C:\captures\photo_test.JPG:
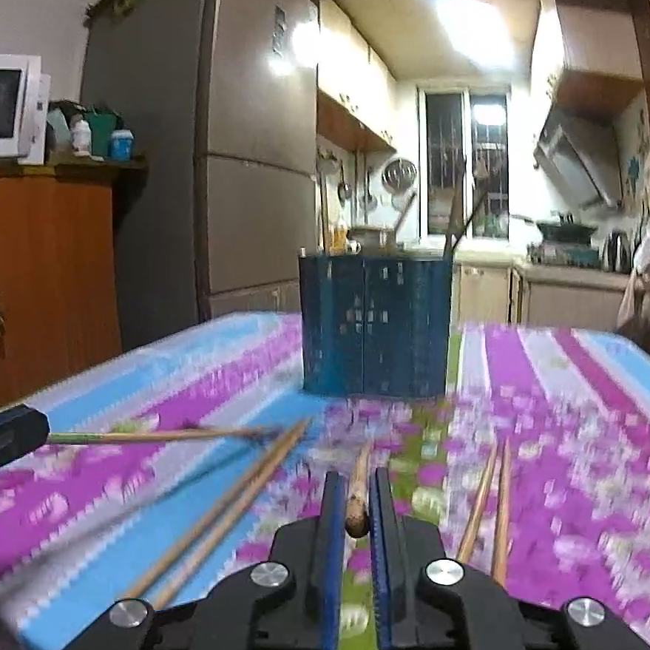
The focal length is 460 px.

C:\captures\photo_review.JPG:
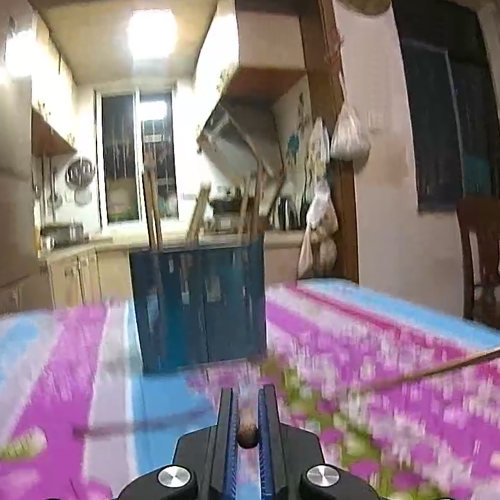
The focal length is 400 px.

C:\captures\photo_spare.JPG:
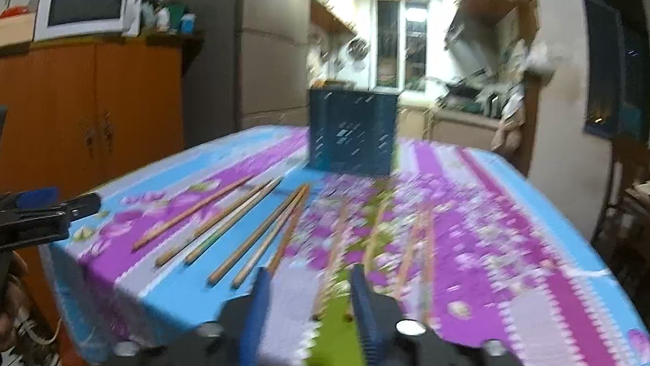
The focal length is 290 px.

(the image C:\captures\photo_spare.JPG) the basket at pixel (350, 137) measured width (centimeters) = 13.8
